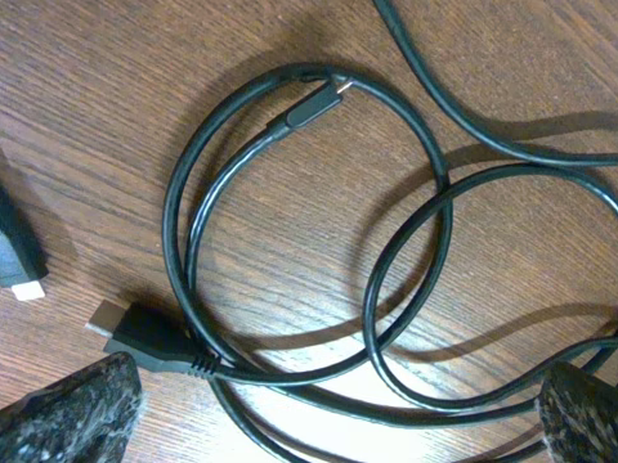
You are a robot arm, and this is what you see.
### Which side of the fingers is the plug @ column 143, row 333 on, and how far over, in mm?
Roughly 77 mm left for the plug @ column 143, row 333.

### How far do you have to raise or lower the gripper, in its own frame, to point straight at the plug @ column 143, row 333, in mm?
Move the gripper 32 mm down.

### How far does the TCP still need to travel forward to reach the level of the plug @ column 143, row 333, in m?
0.054 m in the pointing direction.

